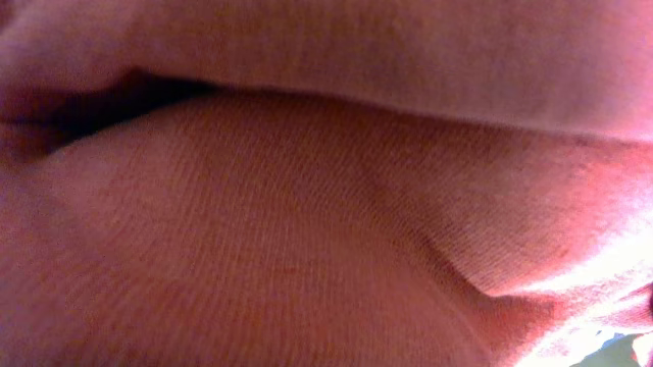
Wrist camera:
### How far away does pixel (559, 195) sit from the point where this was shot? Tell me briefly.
Looking through the camera, pixel (559, 195) is about 6.9 cm away.

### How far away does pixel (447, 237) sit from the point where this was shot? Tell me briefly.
Looking through the camera, pixel (447, 237) is about 7.4 cm away.

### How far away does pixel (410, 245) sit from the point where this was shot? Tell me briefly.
Looking through the camera, pixel (410, 245) is about 7.3 cm away.

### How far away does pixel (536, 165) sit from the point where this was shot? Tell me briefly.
Looking through the camera, pixel (536, 165) is about 6.7 cm away.

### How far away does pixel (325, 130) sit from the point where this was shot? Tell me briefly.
Looking through the camera, pixel (325, 130) is about 6.6 cm away.

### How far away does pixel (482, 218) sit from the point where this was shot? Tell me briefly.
Looking through the camera, pixel (482, 218) is about 7.1 cm away.

